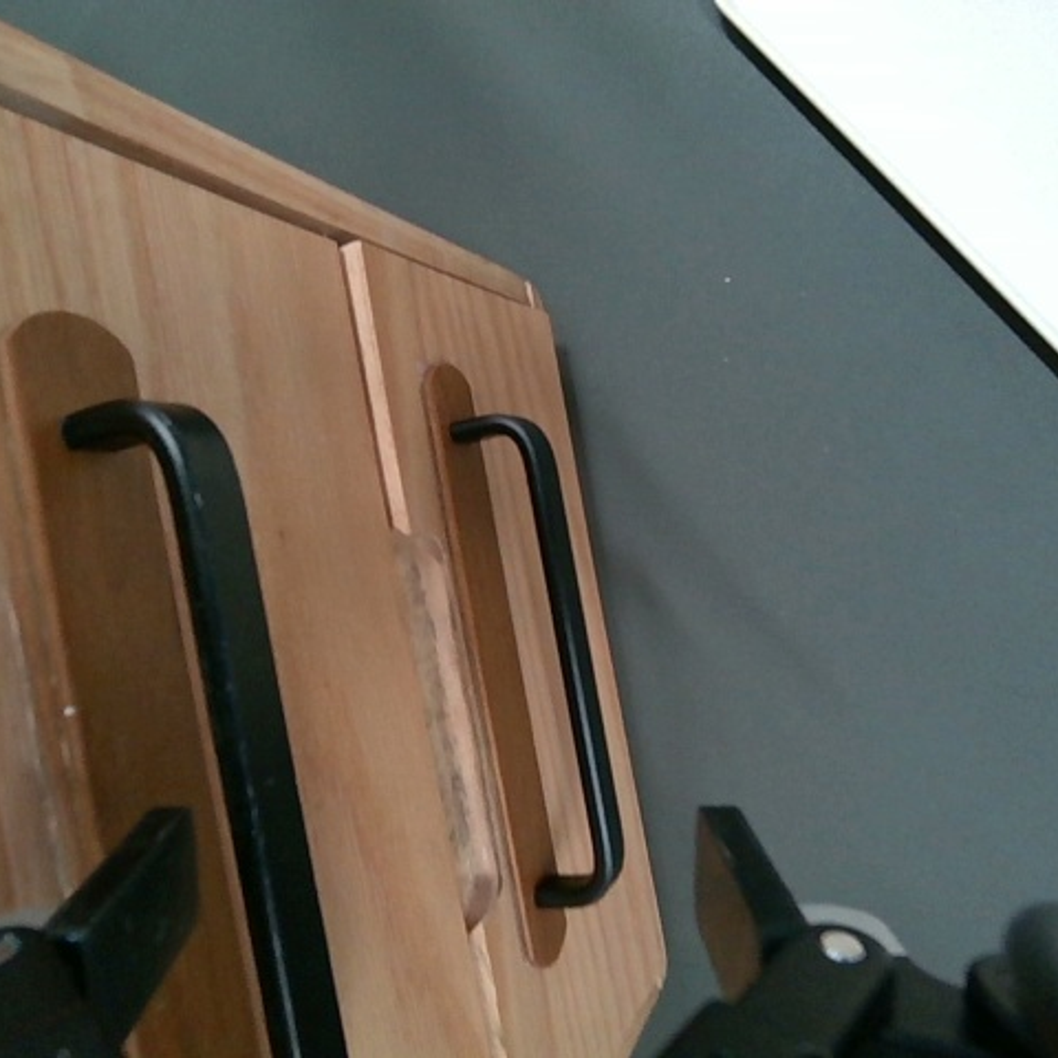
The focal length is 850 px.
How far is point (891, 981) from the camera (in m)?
0.090
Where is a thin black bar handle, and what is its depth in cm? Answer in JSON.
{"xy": [184, 439], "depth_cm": 15.2}
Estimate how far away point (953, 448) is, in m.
0.339
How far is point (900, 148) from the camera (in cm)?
33.6
